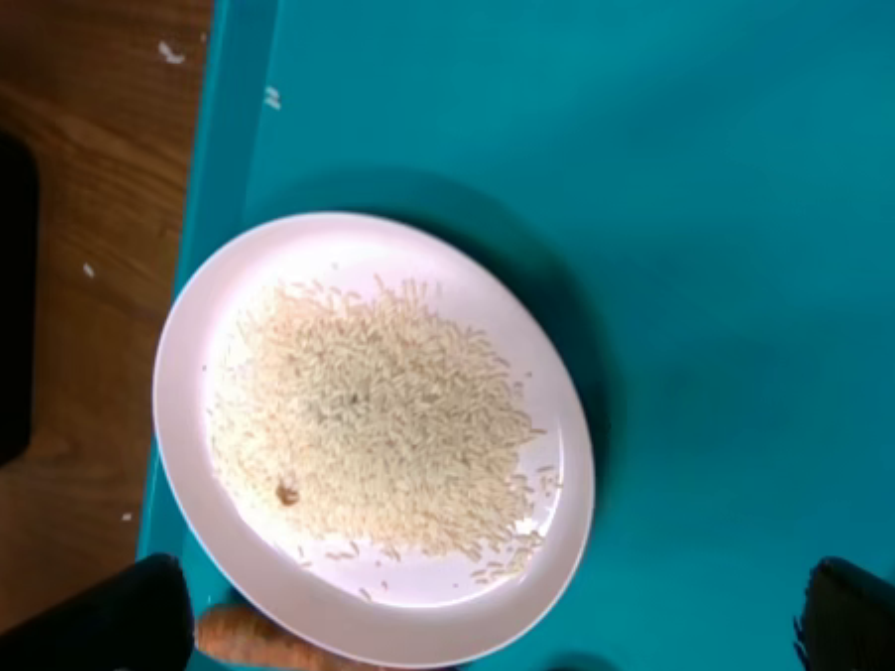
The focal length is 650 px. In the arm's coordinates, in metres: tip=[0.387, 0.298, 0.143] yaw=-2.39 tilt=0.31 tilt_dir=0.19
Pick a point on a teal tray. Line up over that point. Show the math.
Teal tray: pixel (788, 195)
Spot straight below the gripper: (603, 347)
Offset right in the image ~ 0.055 m
Offset up in the image ~ 0.054 m
Image right, in the arm's axes = (cos(yaw), sin(yaw)) = (cos(-2.39), sin(-2.39)) = (-0.731, -0.683)
Image up, in the arm's axes = (-sin(yaw), cos(yaw)) = (0.683, -0.731)
Move = offset right * image right + offset up * image up = 0.055 * (-0.731, -0.683) + 0.054 * (0.683, -0.731) = (-0.003, -0.077) m
Target = tip + move = (0.387, 0.298) + (-0.003, -0.077) = (0.384, 0.221) m
Length of the move = sqrt((-0.003)**2 + (-0.077)**2) = 0.077 m
Already lined up (within 0.02 m)? 0.077 >= 0.02, so no
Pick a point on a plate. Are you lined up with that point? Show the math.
Plate: pixel (409, 612)
Spot straight below the gripper: (603, 347)
Offset right in the image ~ -0.079 m
Offset up in the image ~ -0.125 m
Image right, in the arm's axes = (cos(yaw), sin(yaw)) = (cos(-2.39), sin(-2.39)) = (-0.731, -0.683)
Image up, in the arm's axes = (-sin(yaw), cos(yaw)) = (0.683, -0.731)
Move = offset right * image right + offset up * image up = -0.079 * (-0.731, -0.683) + (-0.125) * (0.683, -0.731) = (-0.028, 0.145) m
Target = tip + move = (0.387, 0.298) + (-0.028, 0.145) = (0.359, 0.443) m
Length of the move = sqrt((-0.028)**2 + 0.145**2) = 0.148 m
Lined up (within 0.02 m)? 0.148 >= 0.02, so no
